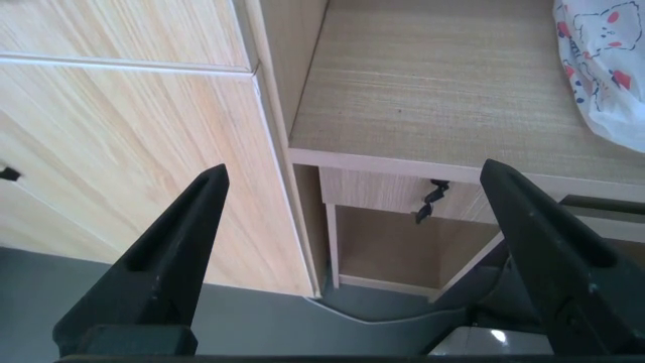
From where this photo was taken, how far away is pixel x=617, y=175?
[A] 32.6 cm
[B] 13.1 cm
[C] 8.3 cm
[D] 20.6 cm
A
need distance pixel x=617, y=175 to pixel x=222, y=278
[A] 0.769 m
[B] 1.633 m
A
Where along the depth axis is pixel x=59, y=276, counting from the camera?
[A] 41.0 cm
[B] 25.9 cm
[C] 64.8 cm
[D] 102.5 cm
D
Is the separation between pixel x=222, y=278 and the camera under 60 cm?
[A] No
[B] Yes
A
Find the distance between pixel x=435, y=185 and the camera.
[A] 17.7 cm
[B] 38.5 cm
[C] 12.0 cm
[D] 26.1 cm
B
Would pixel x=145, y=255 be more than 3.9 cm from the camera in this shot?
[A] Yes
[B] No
A
